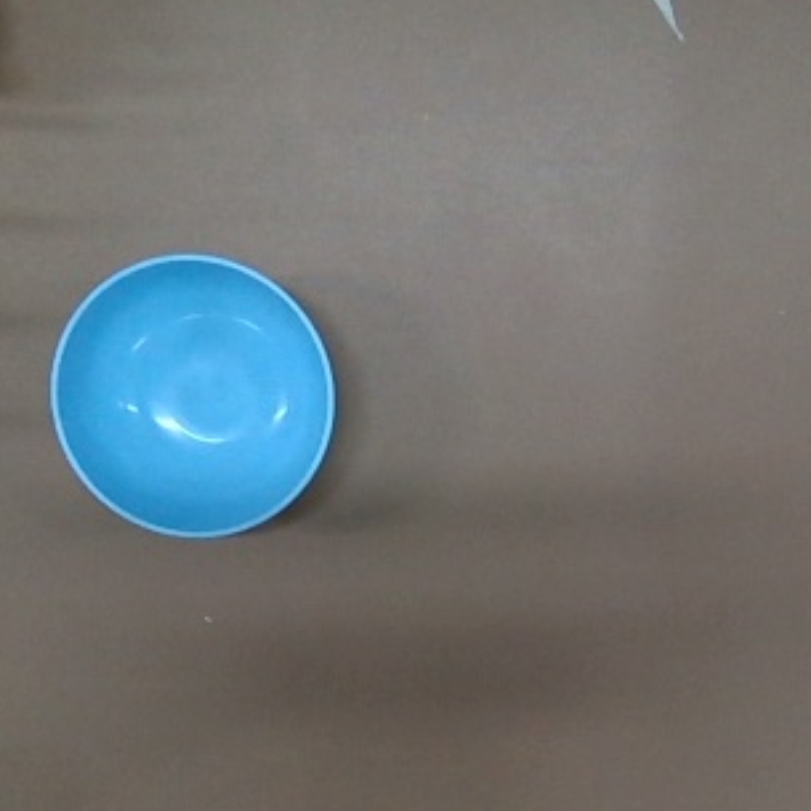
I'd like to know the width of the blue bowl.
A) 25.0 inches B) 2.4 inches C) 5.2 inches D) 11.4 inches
C) 5.2 inches
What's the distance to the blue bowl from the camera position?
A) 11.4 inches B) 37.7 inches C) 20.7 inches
C) 20.7 inches
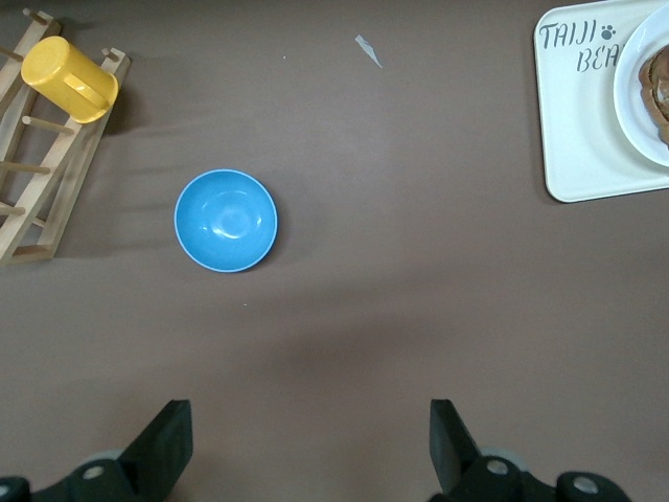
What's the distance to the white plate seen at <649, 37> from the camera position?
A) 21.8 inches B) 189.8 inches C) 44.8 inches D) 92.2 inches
A) 21.8 inches
